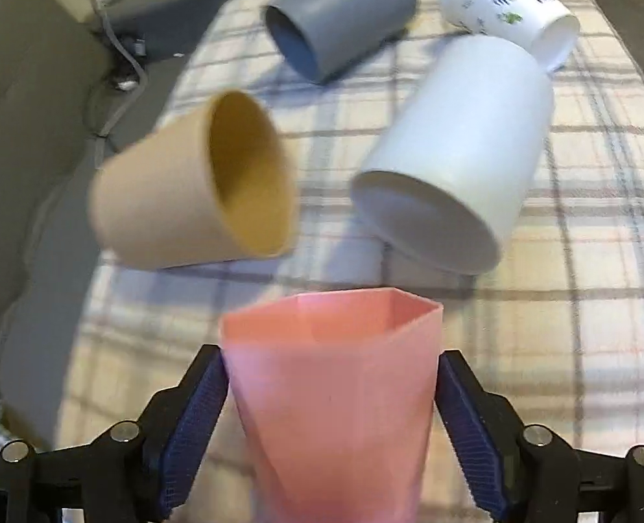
Measured from the camera, the farther of the surface at (179, 146) and the surface at (156, 247) is the surface at (156, 247).
Measured from the camera, the farther of the surface at (234, 44) and the surface at (315, 376) is the surface at (234, 44).
Measured from the camera, the farther of the surface at (430, 86) and the surface at (450, 203) is the surface at (430, 86).
Along the camera's viewing axis, the surface at (622, 28) is 81.0cm out.
Between the surface at (156, 247) and the surface at (450, 203), the distance is 14.0cm.
The vector from the surface at (234, 44) to the surface at (622, 28) has a length of 122.0cm.
The vector from the surface at (315, 376) to the surface at (430, 86) has a length of 12.8cm.
